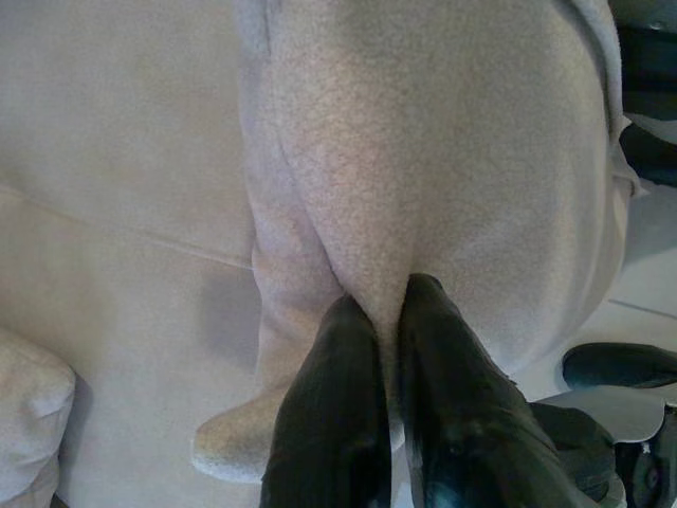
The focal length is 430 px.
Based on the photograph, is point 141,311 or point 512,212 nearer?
point 512,212

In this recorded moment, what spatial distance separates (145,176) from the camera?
1.010 ft

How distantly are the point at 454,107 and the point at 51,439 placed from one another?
39.7cm

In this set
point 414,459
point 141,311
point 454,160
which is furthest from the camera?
point 141,311

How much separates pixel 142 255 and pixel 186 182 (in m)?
0.069

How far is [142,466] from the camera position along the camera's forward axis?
34.5 cm

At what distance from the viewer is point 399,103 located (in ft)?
0.248

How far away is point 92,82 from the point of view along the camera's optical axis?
12.65 inches

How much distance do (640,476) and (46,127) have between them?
0.572m

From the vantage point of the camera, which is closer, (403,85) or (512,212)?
(403,85)

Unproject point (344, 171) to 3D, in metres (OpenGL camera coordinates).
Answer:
(0.001, 0.015, -0.076)

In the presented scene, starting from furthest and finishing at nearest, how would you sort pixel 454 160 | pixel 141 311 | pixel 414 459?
pixel 141 311 > pixel 454 160 > pixel 414 459

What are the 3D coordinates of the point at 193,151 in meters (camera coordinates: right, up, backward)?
(-0.097, 0.071, -0.287)

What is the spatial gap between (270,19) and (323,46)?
0.017m

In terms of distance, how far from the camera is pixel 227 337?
0.300m

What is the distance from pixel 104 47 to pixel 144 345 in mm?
223

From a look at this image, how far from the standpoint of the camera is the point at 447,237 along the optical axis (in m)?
0.102

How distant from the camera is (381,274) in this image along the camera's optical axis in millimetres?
76

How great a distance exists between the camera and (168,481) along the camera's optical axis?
33.6 cm

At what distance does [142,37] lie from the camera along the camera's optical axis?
0.296m

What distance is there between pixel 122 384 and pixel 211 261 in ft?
0.452

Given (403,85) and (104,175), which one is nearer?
(403,85)

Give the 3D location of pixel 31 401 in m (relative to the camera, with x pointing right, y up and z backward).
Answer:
(-0.225, -0.105, -0.315)
